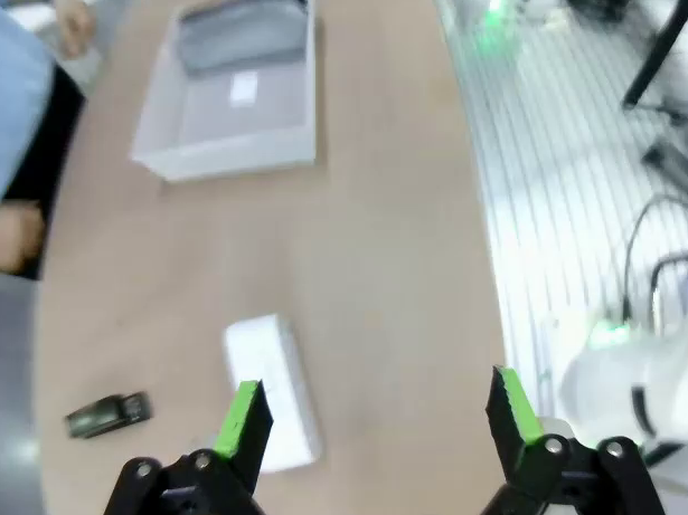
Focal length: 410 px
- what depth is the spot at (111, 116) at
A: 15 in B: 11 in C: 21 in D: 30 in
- C
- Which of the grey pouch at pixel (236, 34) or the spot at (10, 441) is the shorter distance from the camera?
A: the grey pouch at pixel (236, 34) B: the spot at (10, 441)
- A
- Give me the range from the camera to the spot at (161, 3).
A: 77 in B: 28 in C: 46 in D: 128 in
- B
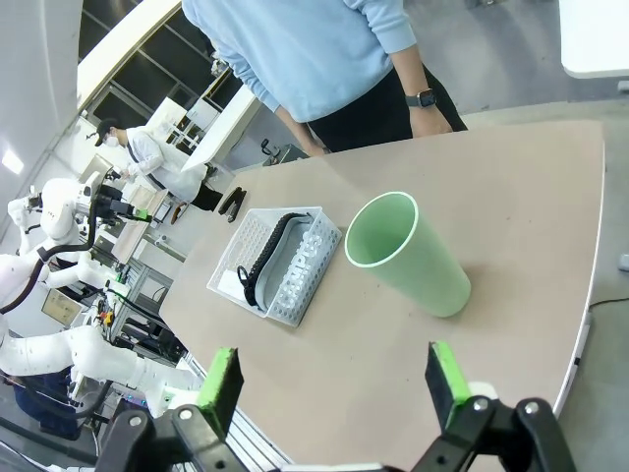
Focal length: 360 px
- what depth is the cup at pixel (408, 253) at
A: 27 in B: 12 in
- B
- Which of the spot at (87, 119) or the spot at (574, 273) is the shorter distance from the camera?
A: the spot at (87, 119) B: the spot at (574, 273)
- B
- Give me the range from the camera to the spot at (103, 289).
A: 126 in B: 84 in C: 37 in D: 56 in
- B
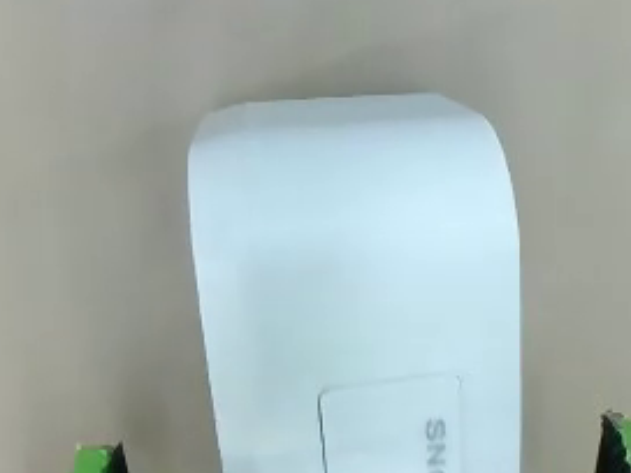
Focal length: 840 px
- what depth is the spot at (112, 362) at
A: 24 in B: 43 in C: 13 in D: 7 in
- D
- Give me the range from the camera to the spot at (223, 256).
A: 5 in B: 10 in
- A
